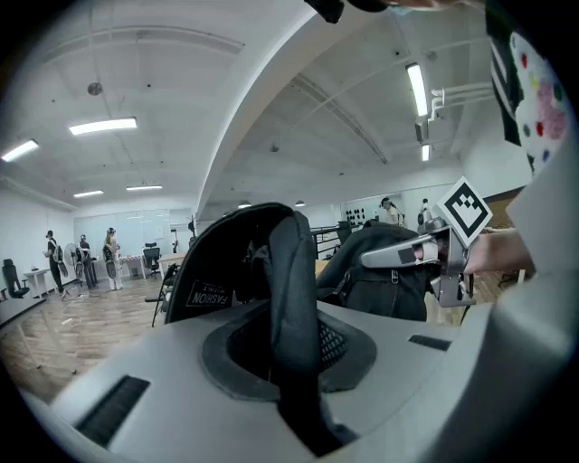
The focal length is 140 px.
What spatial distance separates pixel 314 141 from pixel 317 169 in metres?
2.226

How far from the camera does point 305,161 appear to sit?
17.087 ft

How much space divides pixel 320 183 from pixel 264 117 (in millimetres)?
5320

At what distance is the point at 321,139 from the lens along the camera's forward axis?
3793 millimetres

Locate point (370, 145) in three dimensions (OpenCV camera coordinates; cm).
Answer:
(275.5, -290.4, 371.9)

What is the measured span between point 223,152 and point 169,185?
530.2cm

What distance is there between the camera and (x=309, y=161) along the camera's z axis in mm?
5251

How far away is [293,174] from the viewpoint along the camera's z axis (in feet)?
20.691

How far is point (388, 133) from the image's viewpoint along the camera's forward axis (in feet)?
10.218

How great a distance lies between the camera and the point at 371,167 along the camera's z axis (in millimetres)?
5701

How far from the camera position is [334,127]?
3.200 metres

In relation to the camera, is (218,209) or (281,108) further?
(218,209)

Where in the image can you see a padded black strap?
(295, 289)

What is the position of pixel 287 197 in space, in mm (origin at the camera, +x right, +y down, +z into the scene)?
(-64, -2150, 8461)

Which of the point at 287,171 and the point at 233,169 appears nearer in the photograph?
the point at 233,169

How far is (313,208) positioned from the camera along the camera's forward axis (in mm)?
8202

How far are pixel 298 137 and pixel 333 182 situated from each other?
159.98 inches
